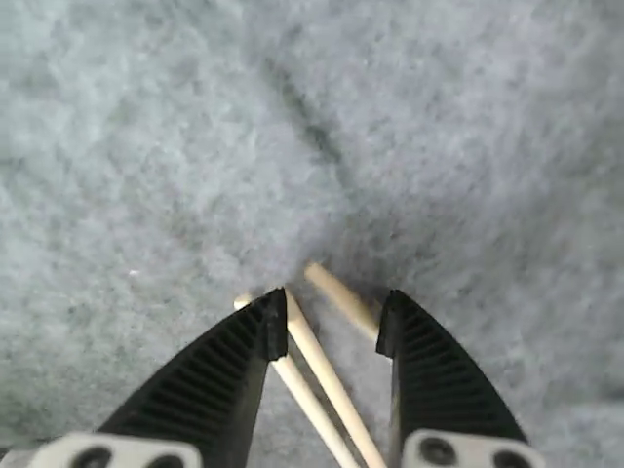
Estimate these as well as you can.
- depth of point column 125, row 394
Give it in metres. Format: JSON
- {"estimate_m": 0.155}
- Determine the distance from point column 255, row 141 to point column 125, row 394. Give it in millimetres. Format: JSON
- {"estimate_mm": 108}
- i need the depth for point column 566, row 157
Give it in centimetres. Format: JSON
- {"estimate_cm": 10.0}
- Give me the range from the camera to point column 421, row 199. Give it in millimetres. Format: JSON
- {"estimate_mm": 108}
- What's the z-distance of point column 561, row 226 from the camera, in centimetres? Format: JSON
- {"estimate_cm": 10.9}
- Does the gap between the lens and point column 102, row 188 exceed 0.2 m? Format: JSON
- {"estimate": false}
